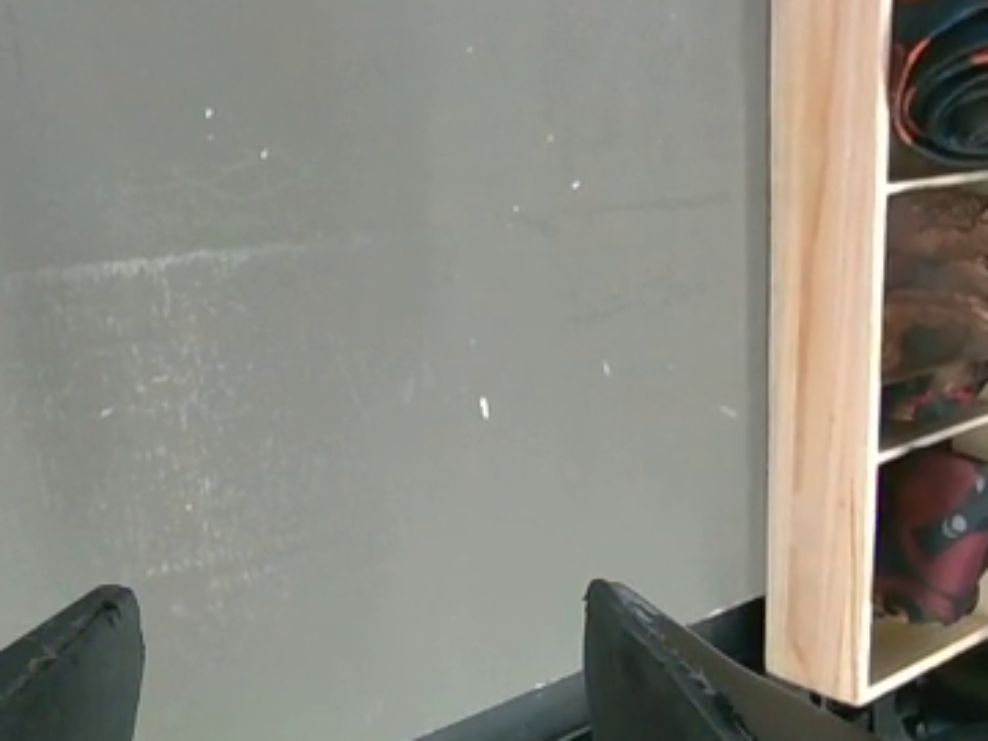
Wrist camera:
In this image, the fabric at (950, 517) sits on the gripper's right.
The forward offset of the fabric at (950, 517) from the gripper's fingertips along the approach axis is 0.189 m.
